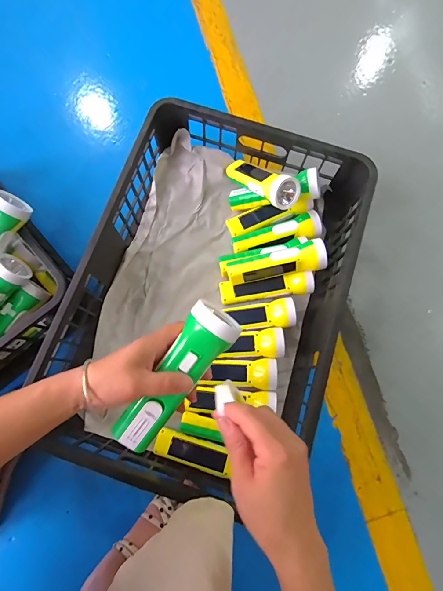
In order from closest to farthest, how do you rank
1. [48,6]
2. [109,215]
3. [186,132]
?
1. [109,215]
2. [186,132]
3. [48,6]

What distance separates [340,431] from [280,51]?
1564 mm

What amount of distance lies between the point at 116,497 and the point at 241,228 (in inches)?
20.12

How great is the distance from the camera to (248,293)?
591 millimetres

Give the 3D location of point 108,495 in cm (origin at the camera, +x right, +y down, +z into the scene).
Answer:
(-18.5, 32.8, 53.5)

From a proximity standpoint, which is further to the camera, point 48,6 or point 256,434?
point 48,6

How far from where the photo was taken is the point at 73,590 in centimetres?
50.3

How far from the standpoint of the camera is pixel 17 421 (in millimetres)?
288

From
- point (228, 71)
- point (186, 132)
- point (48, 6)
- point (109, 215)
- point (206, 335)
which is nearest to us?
point (206, 335)

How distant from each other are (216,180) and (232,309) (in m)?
0.27

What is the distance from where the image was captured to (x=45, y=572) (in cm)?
51.7

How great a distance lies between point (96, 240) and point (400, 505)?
65.8 cm

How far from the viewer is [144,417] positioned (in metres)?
0.33

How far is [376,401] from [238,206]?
442 mm

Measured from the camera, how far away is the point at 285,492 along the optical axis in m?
0.24

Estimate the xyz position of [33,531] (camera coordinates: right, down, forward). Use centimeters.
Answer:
(-30.5, 38.2, 52.8)

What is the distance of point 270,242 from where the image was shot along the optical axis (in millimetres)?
622

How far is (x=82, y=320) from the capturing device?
1.804 ft

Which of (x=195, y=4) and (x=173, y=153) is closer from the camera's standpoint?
(x=173, y=153)

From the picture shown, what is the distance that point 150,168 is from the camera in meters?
0.62

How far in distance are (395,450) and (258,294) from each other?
352mm

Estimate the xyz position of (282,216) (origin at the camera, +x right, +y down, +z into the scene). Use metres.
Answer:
(0.119, -0.153, 0.631)

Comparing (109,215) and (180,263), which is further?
(180,263)
